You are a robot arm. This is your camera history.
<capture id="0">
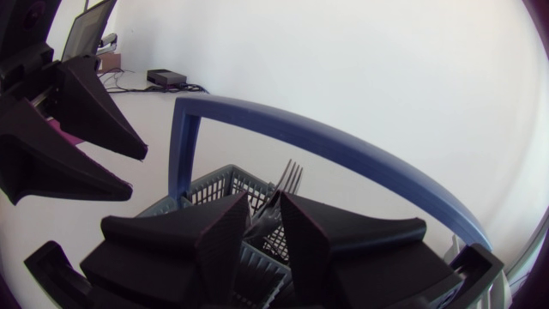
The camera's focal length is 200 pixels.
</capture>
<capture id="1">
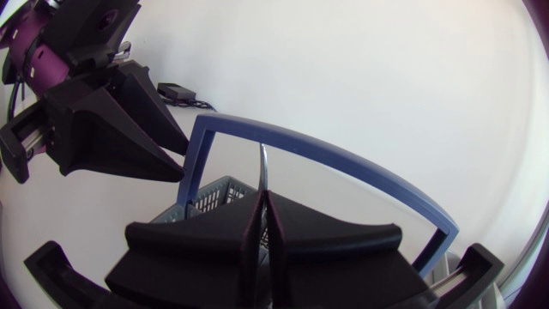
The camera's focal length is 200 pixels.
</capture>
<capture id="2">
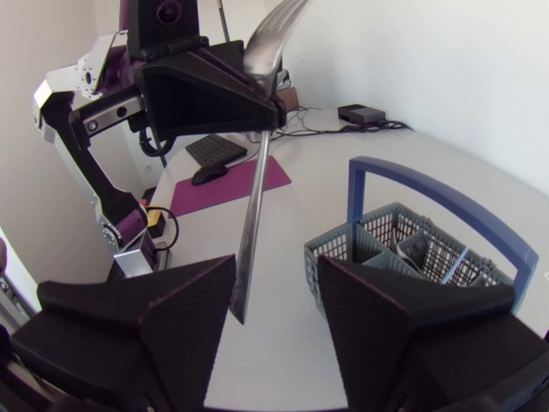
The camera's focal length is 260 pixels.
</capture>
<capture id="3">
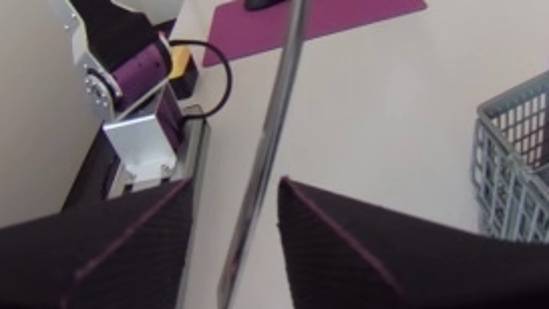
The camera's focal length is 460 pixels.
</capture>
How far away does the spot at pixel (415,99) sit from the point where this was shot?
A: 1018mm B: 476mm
B
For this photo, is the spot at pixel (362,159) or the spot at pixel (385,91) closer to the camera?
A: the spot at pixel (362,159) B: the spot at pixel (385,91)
A
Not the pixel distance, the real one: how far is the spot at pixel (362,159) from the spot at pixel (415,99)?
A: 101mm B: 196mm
A
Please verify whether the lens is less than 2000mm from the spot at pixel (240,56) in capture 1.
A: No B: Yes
B
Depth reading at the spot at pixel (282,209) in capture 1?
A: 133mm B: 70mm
B
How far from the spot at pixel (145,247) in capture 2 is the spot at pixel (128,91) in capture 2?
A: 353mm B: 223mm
A
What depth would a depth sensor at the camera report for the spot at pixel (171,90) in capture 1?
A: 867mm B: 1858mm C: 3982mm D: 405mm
A
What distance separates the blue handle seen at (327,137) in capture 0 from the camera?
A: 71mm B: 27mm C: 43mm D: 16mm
A
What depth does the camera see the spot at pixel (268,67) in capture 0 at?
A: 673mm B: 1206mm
A
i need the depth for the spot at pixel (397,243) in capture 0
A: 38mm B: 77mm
A
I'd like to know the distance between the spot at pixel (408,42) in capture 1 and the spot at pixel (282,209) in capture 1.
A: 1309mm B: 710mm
B
